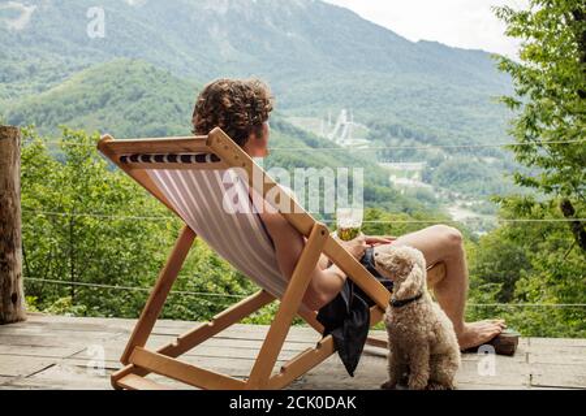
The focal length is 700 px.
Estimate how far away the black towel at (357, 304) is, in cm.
207.8
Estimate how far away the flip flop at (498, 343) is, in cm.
256.4
